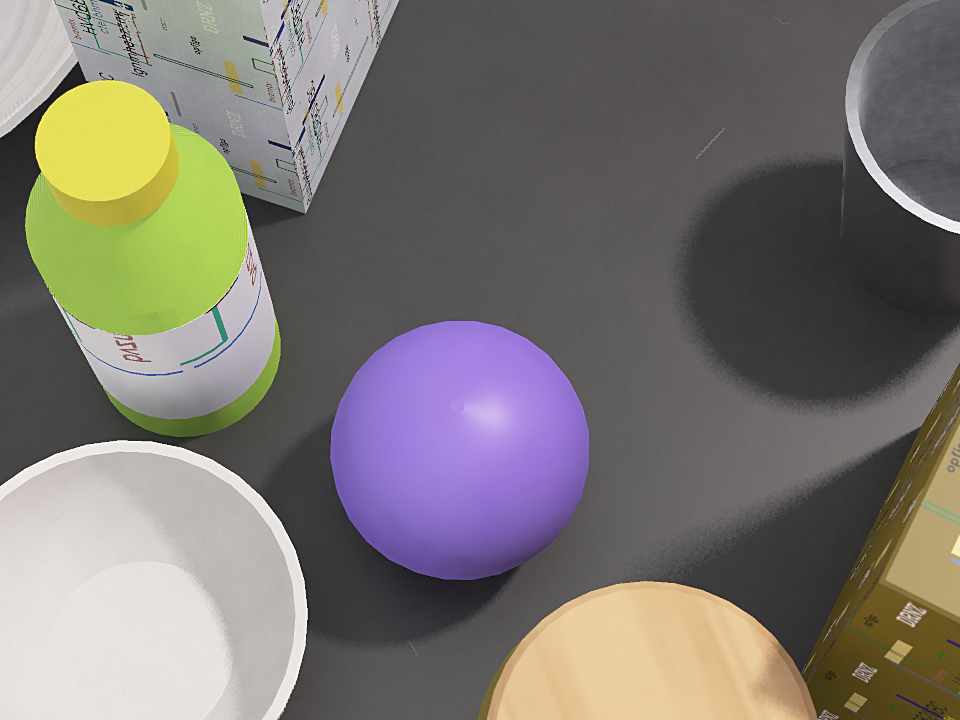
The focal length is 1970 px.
line length the ball @ (460, 450) to the bottle @ (151, 261)	8.6 cm
the ball @ (460, 450) camera range	47.3 cm
the bottle @ (151, 261) depth from viewpoint	45.3 cm
the spot at (279, 348) depth estimate	55.1 cm
the spot at (703, 615) camera range	40.0 cm
closest between the spot at (794, 97) and the spot at (882, 192)	the spot at (882, 192)
